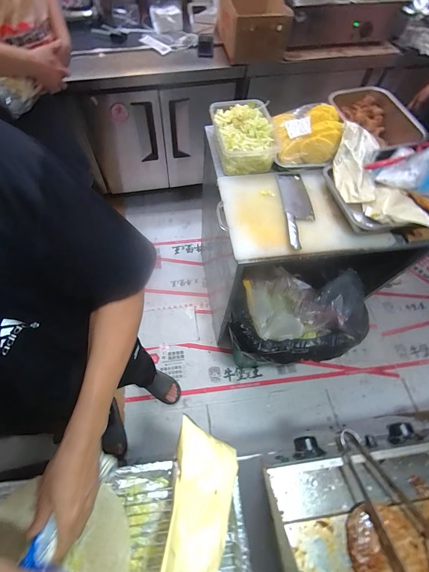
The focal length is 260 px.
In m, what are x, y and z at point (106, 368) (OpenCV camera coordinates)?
(-0.152, 0.115, 0.355)

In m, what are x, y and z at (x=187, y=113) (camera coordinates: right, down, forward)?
(-0.142, -0.860, 1.316)

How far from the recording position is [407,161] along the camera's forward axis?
0.723 m

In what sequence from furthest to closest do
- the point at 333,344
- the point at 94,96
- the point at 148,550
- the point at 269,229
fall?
the point at 94,96 → the point at 333,344 → the point at 269,229 → the point at 148,550

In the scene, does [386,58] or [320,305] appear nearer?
[320,305]

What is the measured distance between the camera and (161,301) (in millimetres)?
1471

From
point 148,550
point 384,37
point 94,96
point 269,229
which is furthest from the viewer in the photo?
point 384,37

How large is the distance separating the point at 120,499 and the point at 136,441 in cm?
77.0

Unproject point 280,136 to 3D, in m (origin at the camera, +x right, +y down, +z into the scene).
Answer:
(0.198, -0.464, 0.840)

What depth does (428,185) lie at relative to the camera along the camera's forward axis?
71.6cm

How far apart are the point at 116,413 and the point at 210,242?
1057mm

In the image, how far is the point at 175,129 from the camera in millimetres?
1394

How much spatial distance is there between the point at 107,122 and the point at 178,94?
36.2 centimetres

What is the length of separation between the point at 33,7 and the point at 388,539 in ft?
4.281

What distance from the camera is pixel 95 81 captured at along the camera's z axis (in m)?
1.090

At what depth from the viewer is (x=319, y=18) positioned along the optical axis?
1.142 meters

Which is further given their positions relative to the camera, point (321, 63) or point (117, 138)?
point (117, 138)

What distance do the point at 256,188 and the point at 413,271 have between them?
1.223 meters

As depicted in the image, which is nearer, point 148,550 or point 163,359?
point 148,550

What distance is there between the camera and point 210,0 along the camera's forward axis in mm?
1268

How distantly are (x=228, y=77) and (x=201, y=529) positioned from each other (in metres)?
1.561

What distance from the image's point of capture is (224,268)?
1551 mm

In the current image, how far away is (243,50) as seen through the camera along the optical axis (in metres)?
1.142
